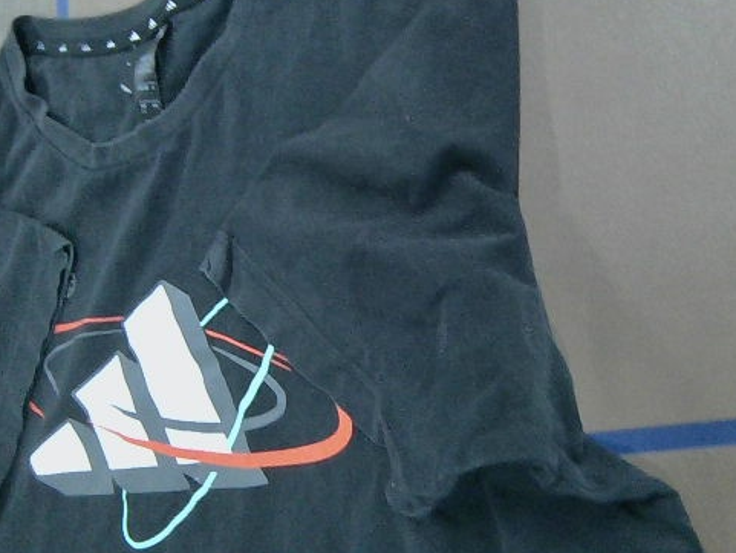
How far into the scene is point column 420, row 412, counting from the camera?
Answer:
approx. 296 millimetres
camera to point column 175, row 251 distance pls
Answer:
approx. 399 millimetres
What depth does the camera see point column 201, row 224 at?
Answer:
approx. 393 millimetres
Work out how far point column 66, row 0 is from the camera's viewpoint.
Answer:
approx. 472 millimetres
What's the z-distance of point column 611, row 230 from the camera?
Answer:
approx. 288 millimetres
